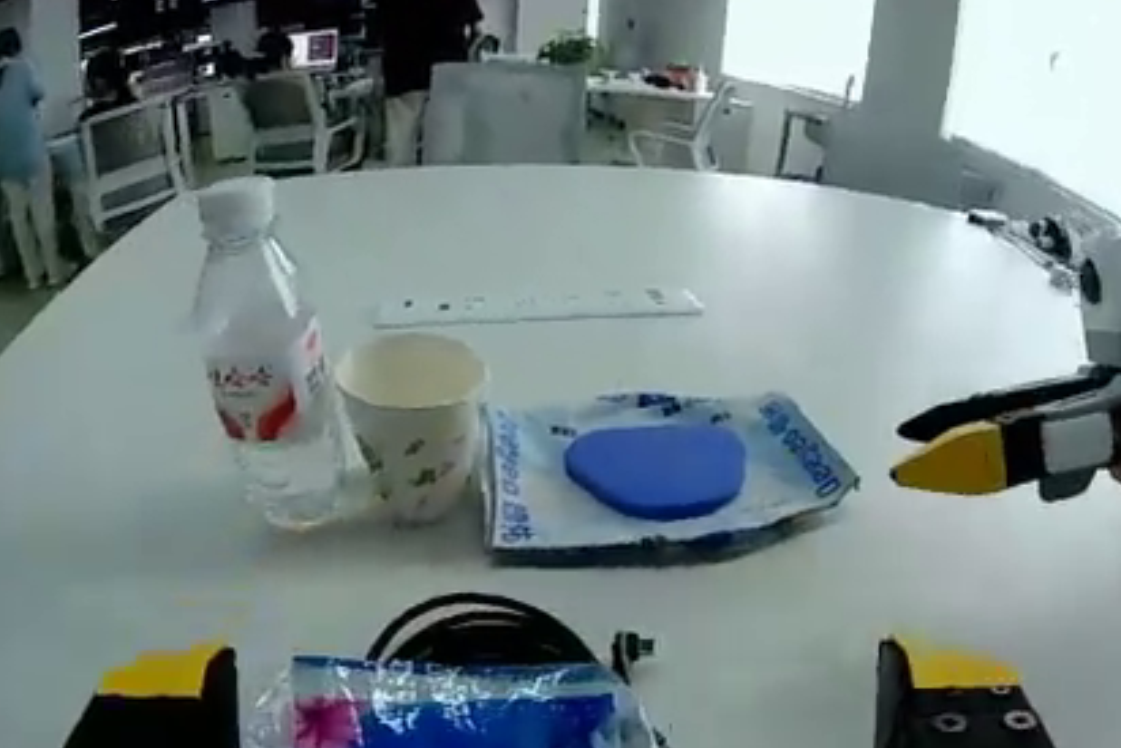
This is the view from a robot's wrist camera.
1. Suppose the long white power strip got nudged directly toward the paper cup. Would it move to the right or left in the image?
left
2. Which side of the paper cup, right or left as the camera sees it, would you poke so that it slides closer to the long white power strip?
left
3. To bring the camera into contact with one of the long white power strip or the paper cup, which needs less travel?
the paper cup
4. Suppose you skip the paper cup except when it is nearer the camera than the long white power strip. Do you skip the paper cup?
no
